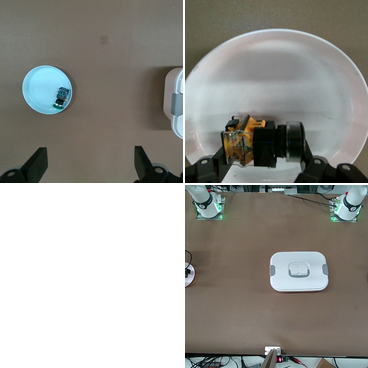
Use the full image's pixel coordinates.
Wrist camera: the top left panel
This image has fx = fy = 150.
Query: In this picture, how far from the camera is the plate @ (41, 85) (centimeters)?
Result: Estimated at 57.2 cm.
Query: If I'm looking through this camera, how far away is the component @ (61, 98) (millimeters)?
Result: Depth: 548 mm.
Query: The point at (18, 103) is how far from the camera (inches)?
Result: 23.4 in, roughly.
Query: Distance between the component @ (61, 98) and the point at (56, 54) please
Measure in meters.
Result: Straight line: 0.163 m.
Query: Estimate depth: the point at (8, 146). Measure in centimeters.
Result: 63.6 cm, roughly.
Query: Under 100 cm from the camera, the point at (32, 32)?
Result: Yes
